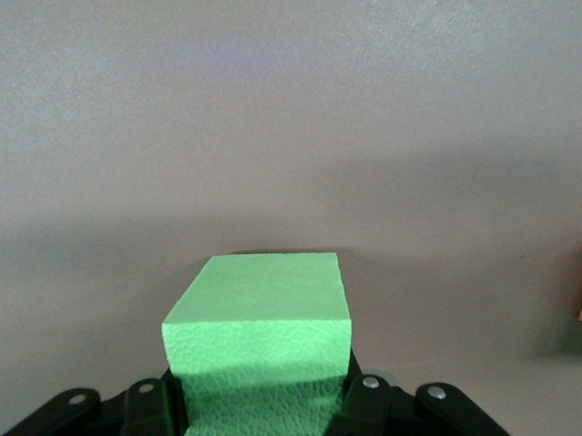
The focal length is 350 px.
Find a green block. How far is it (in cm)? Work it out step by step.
Location: (257, 333)
Endpoints: (165, 344), (350, 344)
Size in pixels = 350 - 165 = 185 px
Actual size ≈ 5.9 cm
Depth = focal length * actual size / size in pixels = 350 * 5.9 / 185 = 11.2 cm
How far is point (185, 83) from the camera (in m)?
0.157
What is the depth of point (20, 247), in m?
0.172
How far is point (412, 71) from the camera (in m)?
0.161
